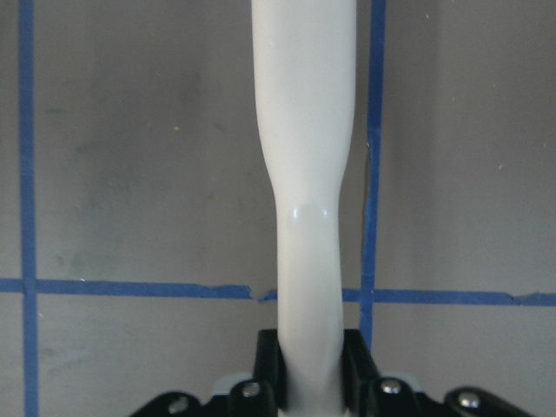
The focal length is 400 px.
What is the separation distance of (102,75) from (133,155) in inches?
2.26

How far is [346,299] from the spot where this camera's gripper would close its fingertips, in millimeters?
133

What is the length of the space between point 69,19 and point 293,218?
22.7 cm

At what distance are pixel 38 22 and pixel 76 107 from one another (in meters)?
0.061

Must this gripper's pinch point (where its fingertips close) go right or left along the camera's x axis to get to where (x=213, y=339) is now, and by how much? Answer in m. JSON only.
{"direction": "left", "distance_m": 0.059}

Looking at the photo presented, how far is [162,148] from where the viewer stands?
10.89 inches

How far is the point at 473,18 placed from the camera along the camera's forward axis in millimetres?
277

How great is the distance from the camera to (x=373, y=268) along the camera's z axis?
0.287m

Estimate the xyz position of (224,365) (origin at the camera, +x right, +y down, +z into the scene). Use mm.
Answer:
(-39, 112, 289)

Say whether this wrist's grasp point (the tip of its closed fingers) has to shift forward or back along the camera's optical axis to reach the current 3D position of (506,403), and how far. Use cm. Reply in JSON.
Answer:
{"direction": "back", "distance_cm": 5.6}

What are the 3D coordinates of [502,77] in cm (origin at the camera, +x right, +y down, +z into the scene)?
(15.6, -9.3, 28.1)

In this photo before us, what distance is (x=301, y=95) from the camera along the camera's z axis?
0.155m

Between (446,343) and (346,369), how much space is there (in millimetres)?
186

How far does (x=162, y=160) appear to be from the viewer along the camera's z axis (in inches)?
10.92

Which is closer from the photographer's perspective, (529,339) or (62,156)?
(62,156)

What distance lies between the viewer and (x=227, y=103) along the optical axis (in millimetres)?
276

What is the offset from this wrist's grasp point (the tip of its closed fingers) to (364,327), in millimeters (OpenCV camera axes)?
(49, 27, 130)

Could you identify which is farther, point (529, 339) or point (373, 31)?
point (529, 339)

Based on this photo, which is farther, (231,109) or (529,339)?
(529,339)

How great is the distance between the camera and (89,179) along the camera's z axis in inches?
10.88

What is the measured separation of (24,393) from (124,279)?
0.110 metres

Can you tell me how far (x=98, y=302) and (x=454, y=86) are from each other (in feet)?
0.955

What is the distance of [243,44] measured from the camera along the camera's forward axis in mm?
273

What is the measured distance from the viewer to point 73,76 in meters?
0.271

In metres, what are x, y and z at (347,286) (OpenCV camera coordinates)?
(0.048, 0.054, 0.288)
